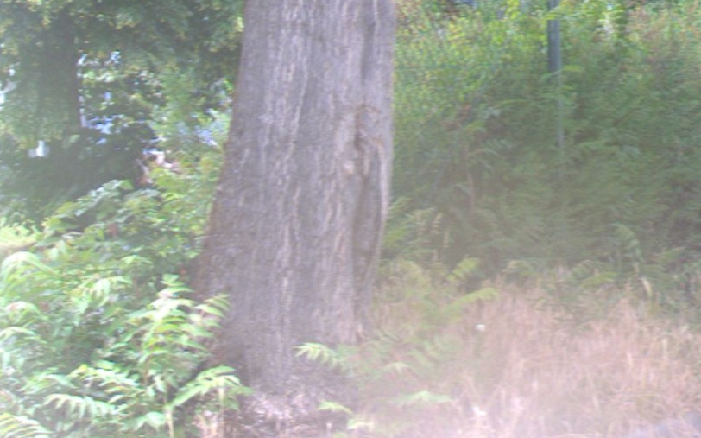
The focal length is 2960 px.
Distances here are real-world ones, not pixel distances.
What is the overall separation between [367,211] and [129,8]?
15747 millimetres

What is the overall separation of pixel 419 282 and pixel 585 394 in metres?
0.98

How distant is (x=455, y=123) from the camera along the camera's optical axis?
39.1ft

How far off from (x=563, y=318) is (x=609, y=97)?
3.08m

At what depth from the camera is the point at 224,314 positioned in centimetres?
966

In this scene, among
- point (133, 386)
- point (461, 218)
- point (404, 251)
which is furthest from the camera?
point (461, 218)

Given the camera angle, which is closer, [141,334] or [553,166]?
[141,334]

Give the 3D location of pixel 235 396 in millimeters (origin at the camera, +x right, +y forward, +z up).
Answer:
(-353, 9166, -543)

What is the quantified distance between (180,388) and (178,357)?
22 cm

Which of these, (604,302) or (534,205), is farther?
(534,205)

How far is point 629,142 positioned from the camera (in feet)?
42.6

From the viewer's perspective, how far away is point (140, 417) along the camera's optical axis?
383 inches

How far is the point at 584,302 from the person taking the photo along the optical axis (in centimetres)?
1078

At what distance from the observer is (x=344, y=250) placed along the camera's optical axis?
31.7ft

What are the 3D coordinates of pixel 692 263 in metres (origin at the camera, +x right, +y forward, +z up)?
(1.56, 13.44, -0.20)

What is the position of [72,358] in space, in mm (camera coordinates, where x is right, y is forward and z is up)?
(-896, 9670, -449)

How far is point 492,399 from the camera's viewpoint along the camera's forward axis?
9.68 m

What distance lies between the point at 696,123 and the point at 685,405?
298cm

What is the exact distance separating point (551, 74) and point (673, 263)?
147 cm

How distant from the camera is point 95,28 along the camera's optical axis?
27.5 metres

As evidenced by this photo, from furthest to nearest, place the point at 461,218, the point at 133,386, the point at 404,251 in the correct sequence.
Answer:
the point at 461,218 → the point at 404,251 → the point at 133,386

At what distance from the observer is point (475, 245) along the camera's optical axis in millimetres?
12043

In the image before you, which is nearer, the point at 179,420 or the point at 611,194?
the point at 179,420
